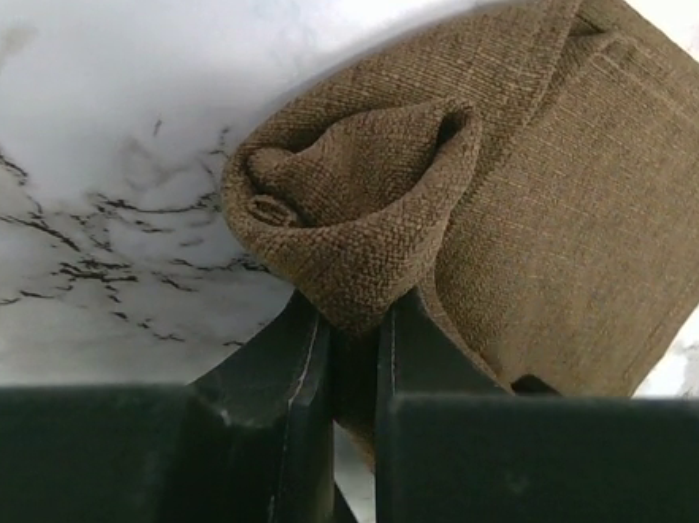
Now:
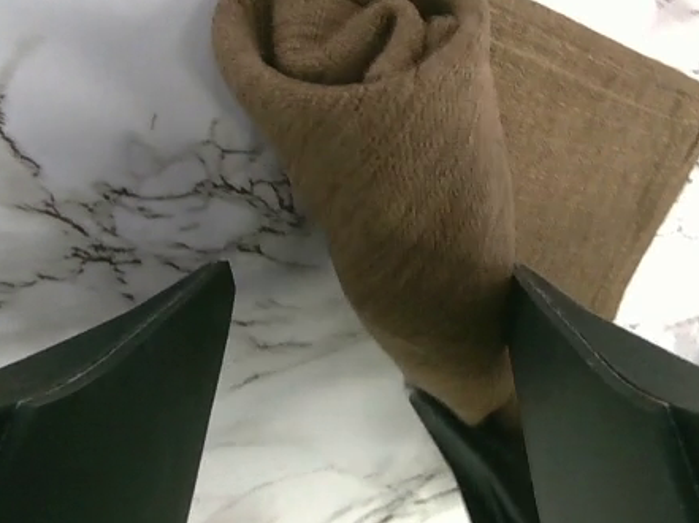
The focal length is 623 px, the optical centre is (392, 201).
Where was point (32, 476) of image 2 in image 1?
on the gripper
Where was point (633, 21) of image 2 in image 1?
[680, 34]
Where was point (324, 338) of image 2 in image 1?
hidden
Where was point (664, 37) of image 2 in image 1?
out of view
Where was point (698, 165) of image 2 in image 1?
out of view
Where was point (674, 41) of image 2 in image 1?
out of view
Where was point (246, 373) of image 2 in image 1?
hidden
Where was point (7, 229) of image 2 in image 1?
out of view
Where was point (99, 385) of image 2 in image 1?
on the gripper
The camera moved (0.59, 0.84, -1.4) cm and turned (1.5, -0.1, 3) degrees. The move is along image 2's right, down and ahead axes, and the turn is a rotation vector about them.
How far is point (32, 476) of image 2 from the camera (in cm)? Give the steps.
In image 1: it moves with the camera, so can't triangulate
Depth ≈ 7.0 cm
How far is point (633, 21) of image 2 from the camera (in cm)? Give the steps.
In image 1: (680, 34)
Lens distortion: small
Corrected for the turn = (680, 34) rotated by (-1.5, 0.1, -3) degrees = (671, 36)
Disparity in x = 671 − 633 = 38 px
Pixels from centre = 671 − 392 = 279 px
Depth = (focal length × move right − pixels from centre × move ahead) / disparity = (623 × 0.59 − 279 × (-1.4)) / 38 = (367.57 − (-390.6)) / 38 = 758.17 / 38 = 20.0 cm
